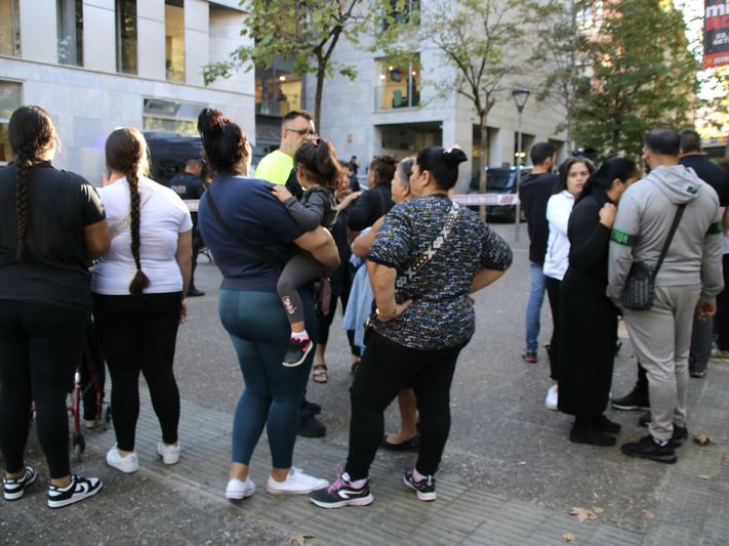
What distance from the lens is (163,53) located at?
21.3m

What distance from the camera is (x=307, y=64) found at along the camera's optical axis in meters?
11.1

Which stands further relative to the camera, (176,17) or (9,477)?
(176,17)

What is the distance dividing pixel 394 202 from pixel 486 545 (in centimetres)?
242

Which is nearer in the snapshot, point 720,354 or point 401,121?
point 720,354

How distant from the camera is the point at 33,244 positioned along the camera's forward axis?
3104 millimetres

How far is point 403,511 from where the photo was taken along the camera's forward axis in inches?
131

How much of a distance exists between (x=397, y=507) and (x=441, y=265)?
4.27 ft

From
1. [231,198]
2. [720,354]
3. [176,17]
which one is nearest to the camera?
[231,198]

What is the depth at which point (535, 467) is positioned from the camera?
388 centimetres

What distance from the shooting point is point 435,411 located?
3.34 meters

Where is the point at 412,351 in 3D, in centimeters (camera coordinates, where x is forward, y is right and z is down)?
(315, 24, 39)

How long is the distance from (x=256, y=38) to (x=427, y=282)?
32.4ft

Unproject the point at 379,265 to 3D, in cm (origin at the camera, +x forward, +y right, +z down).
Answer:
(301, 7, -3)

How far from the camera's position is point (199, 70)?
2219 cm

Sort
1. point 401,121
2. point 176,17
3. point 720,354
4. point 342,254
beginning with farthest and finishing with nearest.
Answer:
point 401,121, point 176,17, point 720,354, point 342,254

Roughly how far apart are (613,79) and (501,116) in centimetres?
1334

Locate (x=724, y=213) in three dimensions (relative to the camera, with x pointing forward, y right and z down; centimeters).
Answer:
(529, 296, -49)

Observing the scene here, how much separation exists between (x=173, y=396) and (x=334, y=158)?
1665mm

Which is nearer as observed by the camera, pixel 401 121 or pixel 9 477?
pixel 9 477

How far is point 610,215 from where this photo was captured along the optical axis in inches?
154

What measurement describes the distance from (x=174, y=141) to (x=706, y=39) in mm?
10698

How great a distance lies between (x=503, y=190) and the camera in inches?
1041
